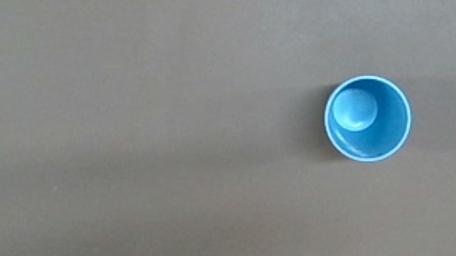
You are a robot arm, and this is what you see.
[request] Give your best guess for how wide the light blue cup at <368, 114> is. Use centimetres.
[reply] About 9.1 centimetres
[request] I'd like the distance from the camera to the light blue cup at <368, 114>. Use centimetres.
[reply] About 65.8 centimetres
